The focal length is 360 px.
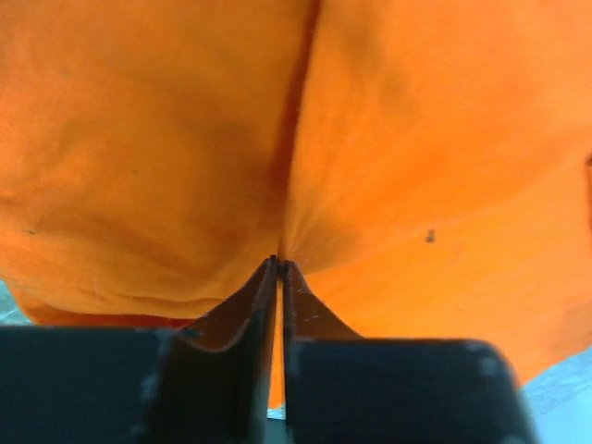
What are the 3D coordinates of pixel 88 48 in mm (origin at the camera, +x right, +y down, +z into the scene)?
(-57, -49, 100)

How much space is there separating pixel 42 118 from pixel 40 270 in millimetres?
55

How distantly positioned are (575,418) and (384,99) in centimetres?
86.6

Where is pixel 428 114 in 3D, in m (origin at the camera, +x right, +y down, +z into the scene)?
(0.058, -0.048, 0.156)

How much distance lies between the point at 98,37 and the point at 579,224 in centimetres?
31.0

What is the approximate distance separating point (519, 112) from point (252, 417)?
7.06 inches

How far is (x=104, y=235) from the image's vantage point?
13.2 centimetres

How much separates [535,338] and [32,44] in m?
0.466

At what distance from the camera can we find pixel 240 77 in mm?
118

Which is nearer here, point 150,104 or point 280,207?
point 150,104

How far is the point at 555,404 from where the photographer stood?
644mm

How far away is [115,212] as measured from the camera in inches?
5.13

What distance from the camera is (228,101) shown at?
122 mm

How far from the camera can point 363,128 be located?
14.9cm

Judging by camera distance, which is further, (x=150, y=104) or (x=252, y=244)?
(x=252, y=244)

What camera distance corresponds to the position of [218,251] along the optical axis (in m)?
0.157

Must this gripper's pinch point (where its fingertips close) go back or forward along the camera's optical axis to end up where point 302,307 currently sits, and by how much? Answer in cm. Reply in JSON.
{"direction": "back", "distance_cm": 5.6}

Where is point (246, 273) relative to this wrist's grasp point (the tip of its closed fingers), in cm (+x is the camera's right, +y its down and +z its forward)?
(-1.7, 0.5, 2.0)

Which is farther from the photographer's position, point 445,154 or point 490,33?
point 445,154

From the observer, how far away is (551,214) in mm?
239

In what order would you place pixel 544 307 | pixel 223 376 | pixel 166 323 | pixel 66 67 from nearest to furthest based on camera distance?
pixel 223 376 < pixel 66 67 < pixel 166 323 < pixel 544 307

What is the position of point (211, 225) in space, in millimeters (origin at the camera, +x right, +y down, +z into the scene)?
(-34, 0, 149)

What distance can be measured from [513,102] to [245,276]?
0.149 m

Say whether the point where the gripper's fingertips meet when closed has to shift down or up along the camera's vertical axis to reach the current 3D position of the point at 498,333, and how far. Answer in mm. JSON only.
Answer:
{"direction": "down", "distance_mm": 85}

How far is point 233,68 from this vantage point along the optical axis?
11.6cm

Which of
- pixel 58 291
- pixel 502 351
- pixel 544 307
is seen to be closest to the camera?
pixel 58 291

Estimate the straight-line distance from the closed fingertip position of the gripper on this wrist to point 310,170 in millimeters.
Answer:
42
